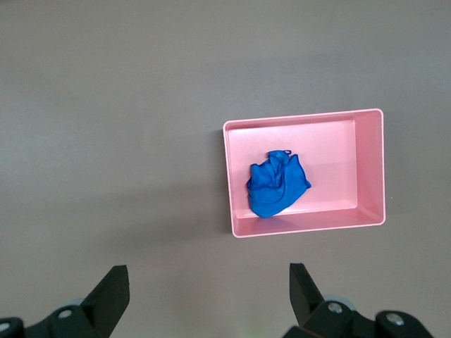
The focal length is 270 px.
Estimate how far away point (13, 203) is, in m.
0.659
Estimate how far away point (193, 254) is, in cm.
67.5
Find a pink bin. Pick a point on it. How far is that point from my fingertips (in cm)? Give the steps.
Where the fingertips would meet: at (209, 269), depth ≈ 16.4 cm
Pink bin: at (339, 146), depth ≈ 64.2 cm
Forward = object depth - fingertip depth = 64.2 - 16.4 = 47.8 cm
Right of the fingertips ≈ 27.5 cm
Down from the fingertips ≈ -11.6 cm
Distance = sqrt(forward^2 + right^2 + down^2) = sqrt(47.8^2 + 27.5^2 + (-11.6)^2) = 56.4 cm
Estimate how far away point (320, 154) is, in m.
0.645
